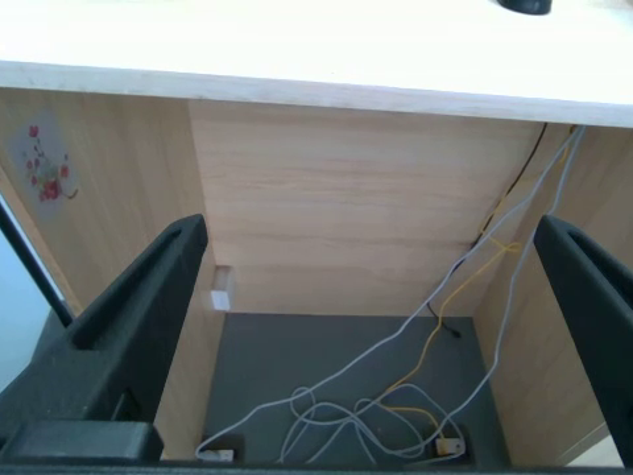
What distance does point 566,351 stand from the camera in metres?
0.851

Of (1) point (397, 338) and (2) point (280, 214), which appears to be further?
(1) point (397, 338)

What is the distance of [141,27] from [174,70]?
3.31 inches

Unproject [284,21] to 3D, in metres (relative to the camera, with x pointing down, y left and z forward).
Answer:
(-0.167, 0.024, 0.351)

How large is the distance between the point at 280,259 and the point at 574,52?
2.831 feet

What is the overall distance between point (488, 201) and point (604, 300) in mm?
955

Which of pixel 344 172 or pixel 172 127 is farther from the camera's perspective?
pixel 344 172

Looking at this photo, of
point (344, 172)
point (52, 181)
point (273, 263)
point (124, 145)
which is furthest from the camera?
point (273, 263)

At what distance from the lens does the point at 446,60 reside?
1.019 ft

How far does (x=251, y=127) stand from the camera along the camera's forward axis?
867mm

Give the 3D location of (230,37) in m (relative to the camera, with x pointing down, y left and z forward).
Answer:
(-0.139, 0.059, 0.318)

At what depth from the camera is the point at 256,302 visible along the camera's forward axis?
4.119ft

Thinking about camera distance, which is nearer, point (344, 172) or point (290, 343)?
point (344, 172)

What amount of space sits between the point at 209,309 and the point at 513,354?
742 mm

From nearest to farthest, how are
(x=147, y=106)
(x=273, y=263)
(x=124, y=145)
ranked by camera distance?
(x=124, y=145)
(x=147, y=106)
(x=273, y=263)

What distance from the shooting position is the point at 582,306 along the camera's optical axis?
0.107 meters

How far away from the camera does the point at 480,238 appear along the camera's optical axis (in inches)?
41.98

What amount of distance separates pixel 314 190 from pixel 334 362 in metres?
0.492

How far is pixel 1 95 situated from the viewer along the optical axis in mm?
342

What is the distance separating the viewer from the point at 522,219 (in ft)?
3.338

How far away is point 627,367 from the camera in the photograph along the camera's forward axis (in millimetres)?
90

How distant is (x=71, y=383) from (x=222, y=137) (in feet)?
2.771

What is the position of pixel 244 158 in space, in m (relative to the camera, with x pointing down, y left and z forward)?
(-0.158, 0.143, 0.918)
